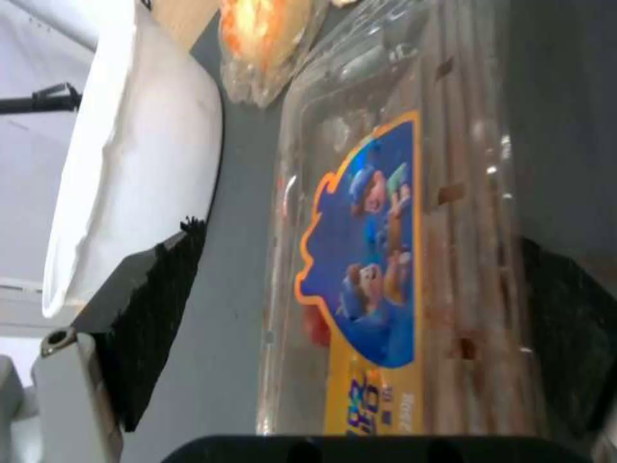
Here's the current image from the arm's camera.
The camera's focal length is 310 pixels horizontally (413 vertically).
1. How far is point (229, 129) from where the picture was taken, in centimetres?
28.0 centimeters
2. Let me know the depth of point (42, 26). In centimetres, please.
69.0 centimeters
3. point (512, 101) further than 20 centimeters from cam
no
4. what is distance of point (234, 171) to the camera
In centimetres, please.
25.9 centimeters
